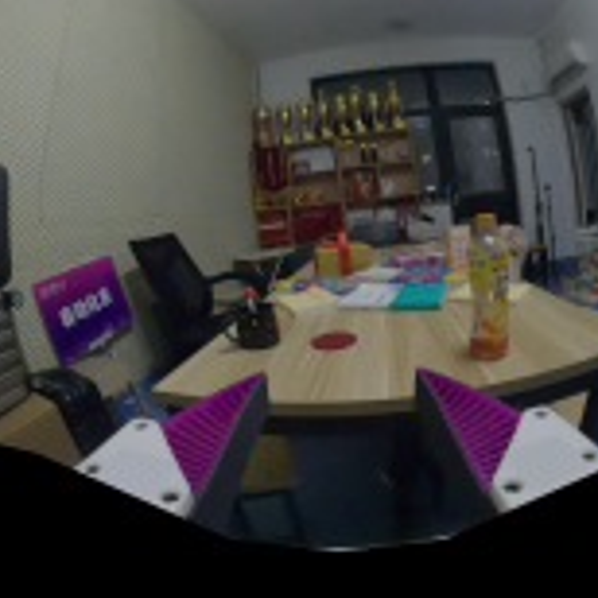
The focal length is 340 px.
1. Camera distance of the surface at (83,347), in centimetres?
~145.3 cm
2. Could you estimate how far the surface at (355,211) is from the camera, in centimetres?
~367.4 cm
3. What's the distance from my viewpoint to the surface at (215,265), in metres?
~2.994 m
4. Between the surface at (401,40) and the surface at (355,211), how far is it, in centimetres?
~230.9 cm
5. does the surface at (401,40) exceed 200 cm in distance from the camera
Yes
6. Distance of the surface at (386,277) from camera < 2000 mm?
Yes
